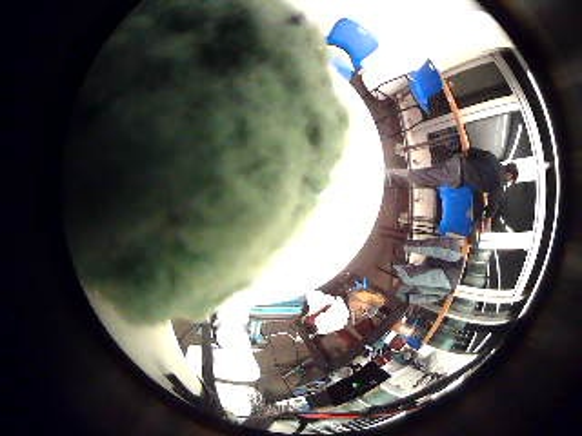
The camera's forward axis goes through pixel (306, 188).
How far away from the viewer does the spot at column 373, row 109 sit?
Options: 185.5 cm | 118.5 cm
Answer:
185.5 cm
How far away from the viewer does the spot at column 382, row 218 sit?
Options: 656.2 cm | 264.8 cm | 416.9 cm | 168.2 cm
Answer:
168.2 cm
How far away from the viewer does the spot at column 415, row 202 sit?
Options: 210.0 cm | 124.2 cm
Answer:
210.0 cm
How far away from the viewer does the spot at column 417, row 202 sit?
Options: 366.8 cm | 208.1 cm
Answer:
208.1 cm
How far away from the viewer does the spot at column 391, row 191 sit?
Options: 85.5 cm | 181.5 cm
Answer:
181.5 cm
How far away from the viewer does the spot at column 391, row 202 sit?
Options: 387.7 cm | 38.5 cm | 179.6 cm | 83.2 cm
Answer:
179.6 cm
